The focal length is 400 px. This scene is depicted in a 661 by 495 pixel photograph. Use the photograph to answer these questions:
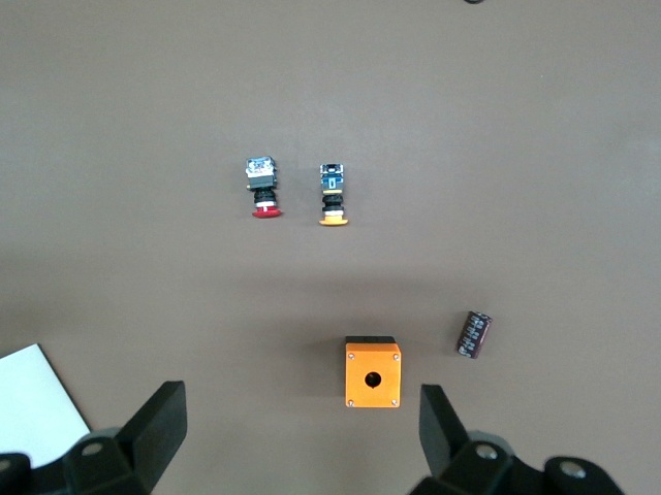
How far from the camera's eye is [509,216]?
1.838 ft

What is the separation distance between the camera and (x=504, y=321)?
0.578m

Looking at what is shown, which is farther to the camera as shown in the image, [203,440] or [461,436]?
[203,440]

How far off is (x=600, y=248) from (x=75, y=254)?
2.470 ft

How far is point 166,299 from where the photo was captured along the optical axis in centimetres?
58.0

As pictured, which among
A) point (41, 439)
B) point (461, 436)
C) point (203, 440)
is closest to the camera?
point (461, 436)

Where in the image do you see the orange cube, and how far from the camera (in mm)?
(372, 373), 538 mm

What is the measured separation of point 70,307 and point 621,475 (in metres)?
0.865

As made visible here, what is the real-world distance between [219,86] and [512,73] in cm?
39.9

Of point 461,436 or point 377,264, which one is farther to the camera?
point 377,264

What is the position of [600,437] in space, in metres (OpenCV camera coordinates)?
(0.404, 0.286, 0.598)

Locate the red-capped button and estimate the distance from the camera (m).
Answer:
(264,188), 0.537 m

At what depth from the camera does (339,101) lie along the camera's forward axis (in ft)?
1.785

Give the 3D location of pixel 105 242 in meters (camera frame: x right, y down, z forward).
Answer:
(-0.327, -0.009, 0.570)

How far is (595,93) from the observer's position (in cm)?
53.9

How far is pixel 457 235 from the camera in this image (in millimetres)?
564

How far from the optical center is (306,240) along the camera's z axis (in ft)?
1.863

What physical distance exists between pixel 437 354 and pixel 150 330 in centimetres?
42.4

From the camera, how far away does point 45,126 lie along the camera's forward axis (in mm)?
552
